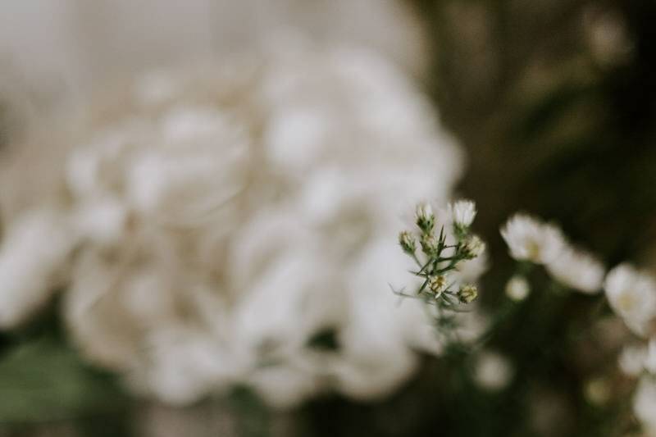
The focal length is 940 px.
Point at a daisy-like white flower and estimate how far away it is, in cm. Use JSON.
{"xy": [532, 238], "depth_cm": 25.6}
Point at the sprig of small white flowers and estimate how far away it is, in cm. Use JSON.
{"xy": [442, 259], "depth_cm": 23.0}
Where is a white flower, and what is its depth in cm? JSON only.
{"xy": [257, 228], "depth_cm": 30.6}
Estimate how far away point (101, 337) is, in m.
0.315
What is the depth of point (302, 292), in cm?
31.1
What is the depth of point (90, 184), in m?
0.305
